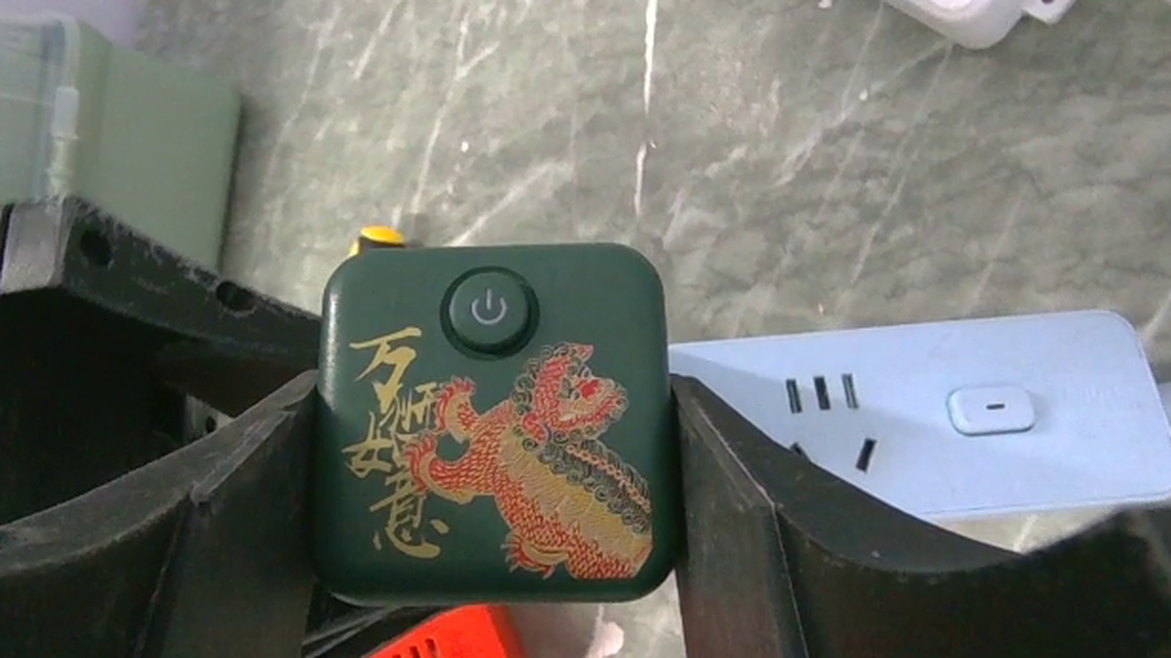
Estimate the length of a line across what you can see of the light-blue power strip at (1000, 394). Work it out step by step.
Real size ≈ 4.0 cm
Edge pixels: (994, 319), (1010, 513)
Apparent size = sqrt((1010 - 994)^2 + (513 - 319)^2) = 195 px
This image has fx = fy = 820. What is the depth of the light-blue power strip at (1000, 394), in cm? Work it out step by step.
Distance from the camera = focal length * real size / apparent size = 820 * 4.0 / 195 = 16.8 cm
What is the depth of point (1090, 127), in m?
0.218
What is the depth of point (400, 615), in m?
0.196
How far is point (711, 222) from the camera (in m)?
0.294
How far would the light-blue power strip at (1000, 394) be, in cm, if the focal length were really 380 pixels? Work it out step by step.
Distance from the camera = focal length * real size / apparent size = 380 * 4.0 / 195 = 7.8 cm
